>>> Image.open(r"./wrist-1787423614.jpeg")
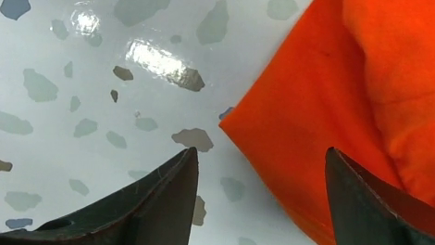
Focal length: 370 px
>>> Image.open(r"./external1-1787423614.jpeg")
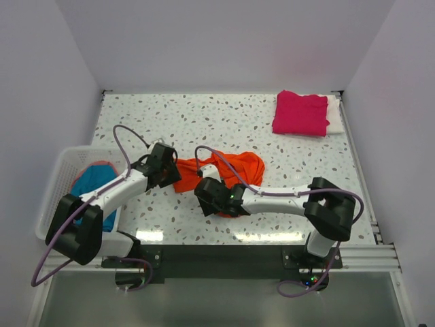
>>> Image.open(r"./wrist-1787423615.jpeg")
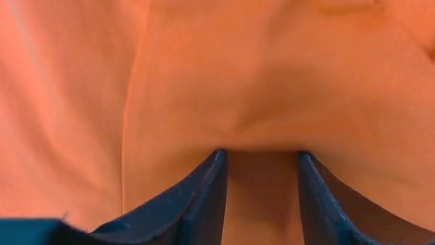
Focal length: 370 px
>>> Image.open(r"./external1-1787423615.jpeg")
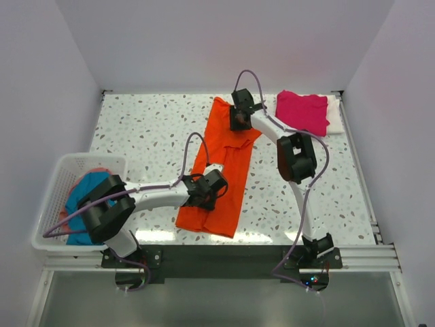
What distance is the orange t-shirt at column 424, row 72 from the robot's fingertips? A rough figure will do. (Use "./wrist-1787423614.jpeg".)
70 mm.
